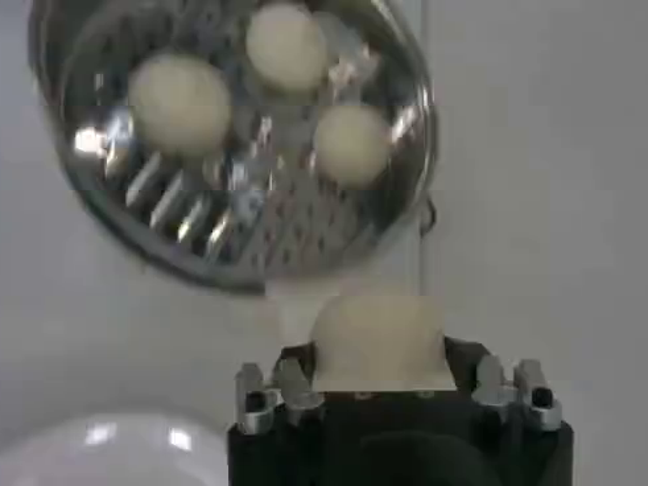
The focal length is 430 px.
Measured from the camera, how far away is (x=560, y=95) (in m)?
0.710

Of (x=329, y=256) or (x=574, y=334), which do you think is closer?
(x=329, y=256)

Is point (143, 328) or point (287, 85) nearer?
point (287, 85)

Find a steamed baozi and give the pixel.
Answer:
[378, 338]

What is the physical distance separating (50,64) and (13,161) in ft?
0.681

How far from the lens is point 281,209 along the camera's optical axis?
0.380 metres

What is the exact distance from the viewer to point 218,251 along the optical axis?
349 mm

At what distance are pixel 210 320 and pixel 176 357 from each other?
0.050 m

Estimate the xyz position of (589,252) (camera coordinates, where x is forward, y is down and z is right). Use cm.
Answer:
(69.2, 1.7, 45.2)

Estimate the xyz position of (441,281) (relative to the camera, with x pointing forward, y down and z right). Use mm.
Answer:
(590, 54, 164)

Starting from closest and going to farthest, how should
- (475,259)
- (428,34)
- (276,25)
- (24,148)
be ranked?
(276,25) < (24,148) < (475,259) < (428,34)

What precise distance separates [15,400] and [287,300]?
285mm

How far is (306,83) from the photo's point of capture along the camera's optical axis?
39.4cm

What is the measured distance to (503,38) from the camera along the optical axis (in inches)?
27.02

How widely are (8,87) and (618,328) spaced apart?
90.0cm

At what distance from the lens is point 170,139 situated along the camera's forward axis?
333 mm

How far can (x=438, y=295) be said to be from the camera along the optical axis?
22.62 inches

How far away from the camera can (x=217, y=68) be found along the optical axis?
1.268ft
